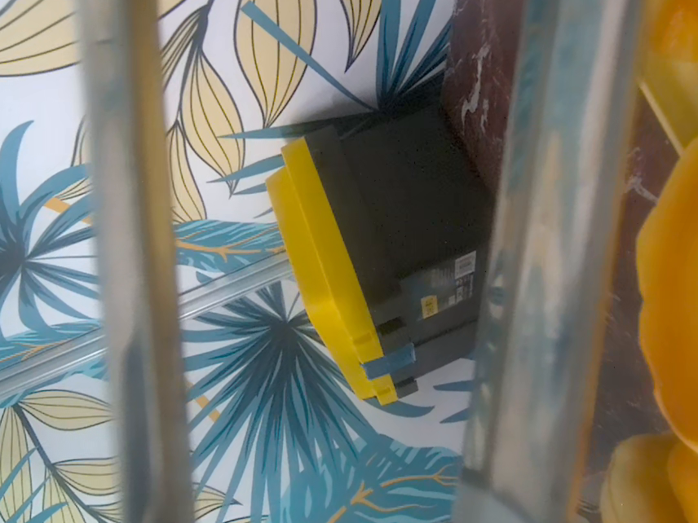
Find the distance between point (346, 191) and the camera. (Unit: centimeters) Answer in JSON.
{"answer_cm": 47.7}
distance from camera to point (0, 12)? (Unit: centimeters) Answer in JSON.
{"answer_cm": 30.8}
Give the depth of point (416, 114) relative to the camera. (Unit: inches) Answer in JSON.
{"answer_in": 20.3}
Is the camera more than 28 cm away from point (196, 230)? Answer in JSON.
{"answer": true}
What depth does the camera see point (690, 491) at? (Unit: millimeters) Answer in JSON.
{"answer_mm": 169}
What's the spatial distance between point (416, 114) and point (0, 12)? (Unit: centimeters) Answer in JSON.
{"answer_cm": 33.4}
